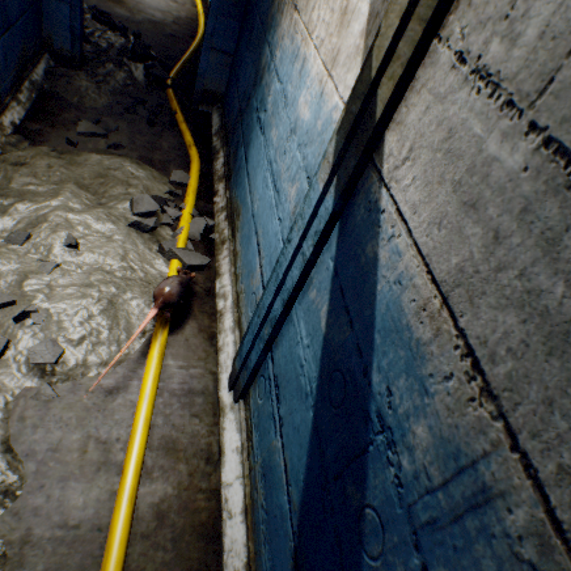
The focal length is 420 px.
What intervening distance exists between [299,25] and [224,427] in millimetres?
2081

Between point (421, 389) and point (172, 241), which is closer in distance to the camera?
point (421, 389)

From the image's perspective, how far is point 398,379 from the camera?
0.95m

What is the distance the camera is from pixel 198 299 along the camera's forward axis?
2.75 meters

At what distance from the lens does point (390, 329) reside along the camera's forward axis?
1.01 meters

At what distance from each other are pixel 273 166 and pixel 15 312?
150 centimetres

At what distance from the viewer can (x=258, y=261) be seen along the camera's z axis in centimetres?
225

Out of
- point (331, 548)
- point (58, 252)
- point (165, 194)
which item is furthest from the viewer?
point (165, 194)

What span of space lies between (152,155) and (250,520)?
3051 millimetres

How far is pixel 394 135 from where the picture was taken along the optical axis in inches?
43.7

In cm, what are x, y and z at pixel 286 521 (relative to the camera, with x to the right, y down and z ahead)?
(0, 82, 145)

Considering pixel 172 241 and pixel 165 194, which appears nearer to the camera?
pixel 172 241

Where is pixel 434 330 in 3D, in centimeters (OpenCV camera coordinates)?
(31, 9, 86)

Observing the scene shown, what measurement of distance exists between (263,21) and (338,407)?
2.89 m

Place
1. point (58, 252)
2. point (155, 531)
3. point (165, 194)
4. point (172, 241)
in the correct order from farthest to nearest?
point (165, 194), point (172, 241), point (58, 252), point (155, 531)

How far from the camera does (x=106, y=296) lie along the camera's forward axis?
7.84 feet

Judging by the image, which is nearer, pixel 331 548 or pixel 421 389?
pixel 421 389

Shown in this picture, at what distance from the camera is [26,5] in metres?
3.40

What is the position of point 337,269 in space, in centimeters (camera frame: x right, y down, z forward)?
(17, -5, 133)

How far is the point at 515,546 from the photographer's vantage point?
0.63 metres

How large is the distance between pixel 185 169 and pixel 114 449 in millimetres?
2506

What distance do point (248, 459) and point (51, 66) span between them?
413 centimetres

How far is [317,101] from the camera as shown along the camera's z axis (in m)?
1.72
